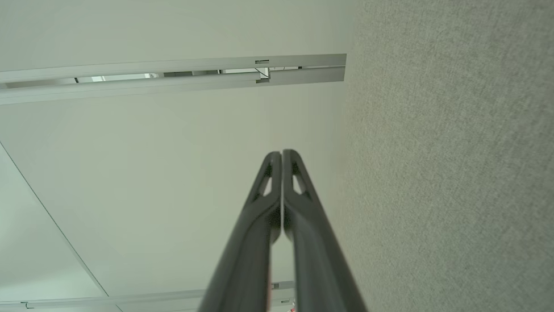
Operator: what is distance of the point at x=209, y=122 to the camera
Report lengths in centimetres. Leave out the unit.
Robot: 79.0
Operator: how far between the point at x=464, y=292 and the point at x=199, y=198
Report lengths in centimetres. Leave out the unit.
Robot: 85.8
Operator: please estimate depth for the point at x=479, y=256
Report lengths in centimetres. Leave out the unit.
Robot: 17.3
Operator: Depth to the point at x=463, y=75, please. Report lengths in centimetres. Leave out the unit.
Robot: 16.9
Operator: Which of these is closer to the viewer: the point at x=464, y=292 or the point at x=369, y=233?
Robot: point at x=464, y=292
Operator: camera to the point at x=458, y=282 distance pls
Report lengths in centimetres. Leave out the unit.
Robot: 19.2
Operator: does the point at x=199, y=198 sit further than 40 centimeters away from the lens
Write 1 for yes and 0 for no.
Robot: 1
